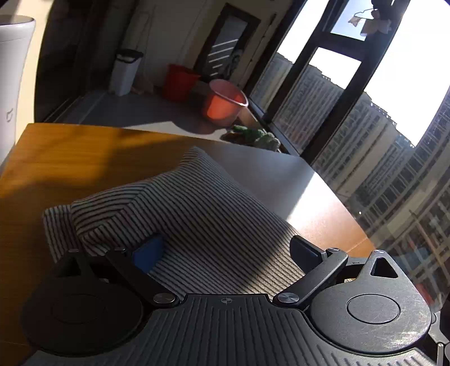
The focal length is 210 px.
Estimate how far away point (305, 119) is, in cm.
153.2
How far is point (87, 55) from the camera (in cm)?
95.2
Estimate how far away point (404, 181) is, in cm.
86.8
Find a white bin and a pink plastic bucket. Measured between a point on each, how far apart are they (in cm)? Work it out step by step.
White bin: at (127, 62), depth ≈ 132.6 cm
Pink plastic bucket: at (225, 100), depth ≈ 172.3 cm
Difference across the image ≈ 81.0 cm
Depth difference = 172.3 − 132.6 = 39.7 cm
Distance = √(difference across the image² + depth difference²) = √(81.0² + 39.7²) = 90.2 cm
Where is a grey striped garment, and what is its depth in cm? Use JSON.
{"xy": [225, 244], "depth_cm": 15.9}
